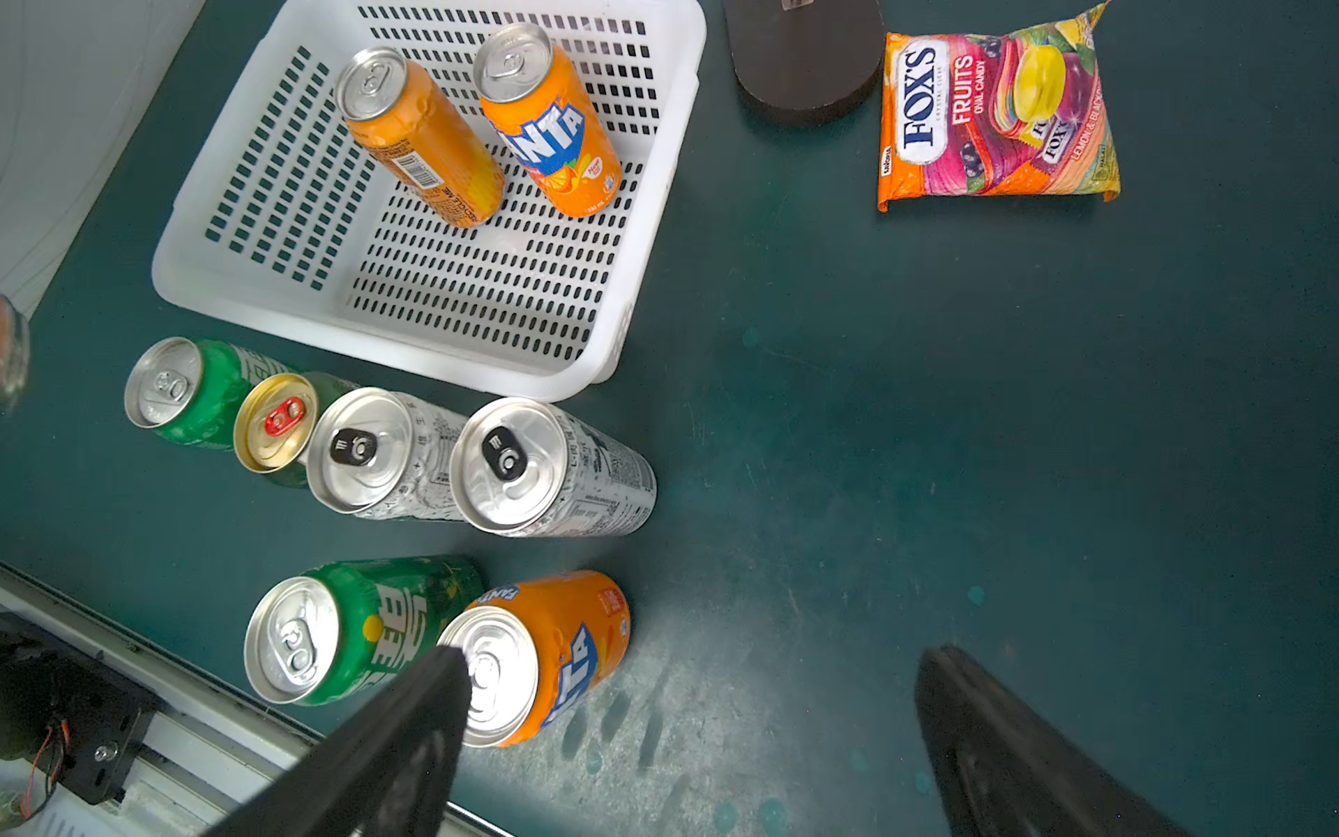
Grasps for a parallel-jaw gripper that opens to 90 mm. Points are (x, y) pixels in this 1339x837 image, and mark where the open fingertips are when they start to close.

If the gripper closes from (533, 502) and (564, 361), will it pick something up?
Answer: No

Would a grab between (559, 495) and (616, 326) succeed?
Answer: No

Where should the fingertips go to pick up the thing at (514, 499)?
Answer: [[516, 559], [571, 395]]

